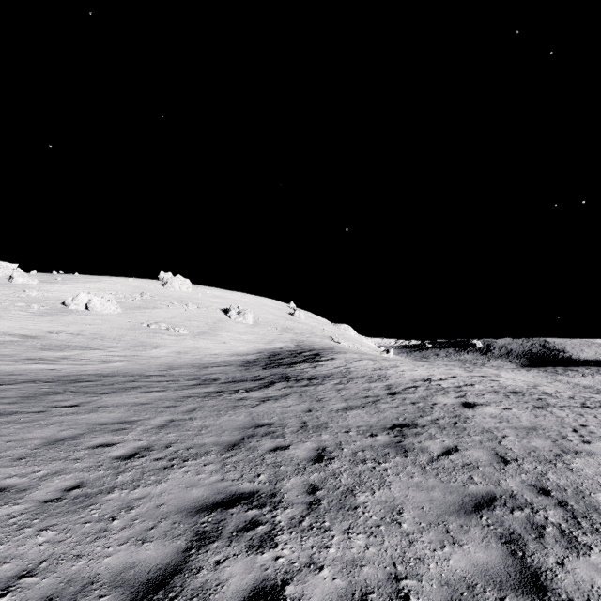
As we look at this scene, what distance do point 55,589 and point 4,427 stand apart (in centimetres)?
708

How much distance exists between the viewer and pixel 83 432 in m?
7.87

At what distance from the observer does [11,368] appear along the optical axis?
61.3 feet

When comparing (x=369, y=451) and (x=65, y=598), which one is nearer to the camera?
(x=65, y=598)

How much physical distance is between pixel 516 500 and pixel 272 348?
38.7m

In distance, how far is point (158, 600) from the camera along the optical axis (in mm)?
3029

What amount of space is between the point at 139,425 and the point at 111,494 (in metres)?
4.00

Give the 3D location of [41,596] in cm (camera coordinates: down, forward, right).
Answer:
(300, 304, -262)

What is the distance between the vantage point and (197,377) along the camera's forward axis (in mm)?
18859

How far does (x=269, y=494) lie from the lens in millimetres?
5094

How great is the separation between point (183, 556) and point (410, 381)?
15624mm

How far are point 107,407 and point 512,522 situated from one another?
38.1 ft

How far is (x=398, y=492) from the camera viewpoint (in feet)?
17.3

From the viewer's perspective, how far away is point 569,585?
3336mm

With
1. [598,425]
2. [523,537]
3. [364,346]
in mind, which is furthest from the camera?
[364,346]

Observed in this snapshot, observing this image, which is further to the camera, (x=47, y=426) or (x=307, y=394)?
(x=307, y=394)

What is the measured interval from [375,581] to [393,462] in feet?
11.2

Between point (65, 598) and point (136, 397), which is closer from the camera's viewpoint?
point (65, 598)

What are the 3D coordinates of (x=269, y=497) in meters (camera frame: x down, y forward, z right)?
(3.28, 5.00, -0.51)

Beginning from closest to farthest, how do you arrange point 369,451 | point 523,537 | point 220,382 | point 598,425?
point 523,537 → point 369,451 → point 598,425 → point 220,382

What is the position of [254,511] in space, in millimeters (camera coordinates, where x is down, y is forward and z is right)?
(3226, 4598, -711)

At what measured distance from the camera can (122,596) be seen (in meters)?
3.06

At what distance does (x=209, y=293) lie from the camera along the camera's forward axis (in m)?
78.2
